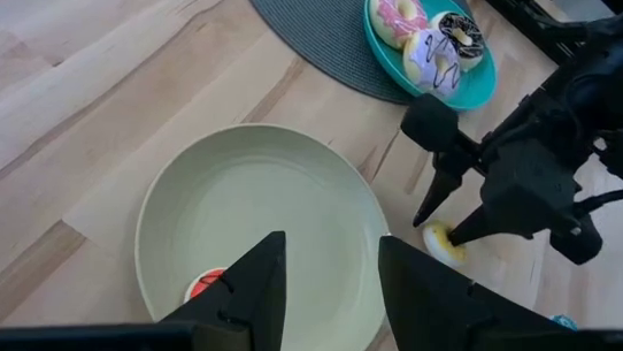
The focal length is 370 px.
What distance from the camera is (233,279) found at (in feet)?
0.24

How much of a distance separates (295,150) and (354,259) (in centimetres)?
10.7

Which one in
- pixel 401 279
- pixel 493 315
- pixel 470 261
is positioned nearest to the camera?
pixel 493 315

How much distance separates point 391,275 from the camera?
0.315 ft

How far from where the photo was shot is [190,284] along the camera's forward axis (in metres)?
0.25

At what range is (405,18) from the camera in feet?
1.43

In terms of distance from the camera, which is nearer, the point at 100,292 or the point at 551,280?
the point at 100,292

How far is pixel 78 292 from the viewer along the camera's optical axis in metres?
0.23

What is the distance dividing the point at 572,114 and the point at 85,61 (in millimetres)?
366

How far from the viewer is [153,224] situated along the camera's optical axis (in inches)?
9.88

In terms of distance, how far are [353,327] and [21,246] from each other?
23.4 centimetres

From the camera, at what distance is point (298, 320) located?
27.7cm

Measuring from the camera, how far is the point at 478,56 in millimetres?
469

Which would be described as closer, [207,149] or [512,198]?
[512,198]

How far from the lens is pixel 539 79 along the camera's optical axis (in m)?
0.59

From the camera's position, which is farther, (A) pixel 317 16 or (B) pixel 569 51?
(B) pixel 569 51

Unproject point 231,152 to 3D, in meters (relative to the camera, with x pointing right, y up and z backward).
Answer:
(-0.065, 0.018, -0.302)

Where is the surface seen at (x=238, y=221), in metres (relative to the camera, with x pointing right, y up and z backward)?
(-0.057, -0.036, -0.290)

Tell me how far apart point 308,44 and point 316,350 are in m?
0.30

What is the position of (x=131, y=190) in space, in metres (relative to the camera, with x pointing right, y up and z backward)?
(-0.132, -0.011, -0.269)

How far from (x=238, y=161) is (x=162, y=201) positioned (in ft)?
0.24

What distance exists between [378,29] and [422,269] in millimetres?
401

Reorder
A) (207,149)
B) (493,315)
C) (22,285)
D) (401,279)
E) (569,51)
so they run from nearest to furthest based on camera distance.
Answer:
(493,315) → (401,279) → (22,285) → (207,149) → (569,51)
